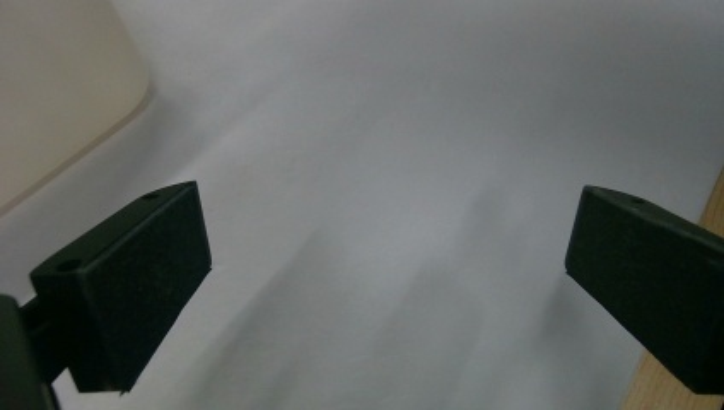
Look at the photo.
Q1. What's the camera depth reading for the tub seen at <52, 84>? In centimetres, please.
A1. approx. 12.0 centimeters

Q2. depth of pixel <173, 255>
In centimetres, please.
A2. approx. 7.7 centimeters

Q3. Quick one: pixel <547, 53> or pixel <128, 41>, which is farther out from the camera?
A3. pixel <547, 53>

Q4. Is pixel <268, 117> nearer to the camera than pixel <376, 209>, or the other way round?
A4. pixel <376, 209>

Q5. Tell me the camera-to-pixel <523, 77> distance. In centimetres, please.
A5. approx. 16.7 centimeters

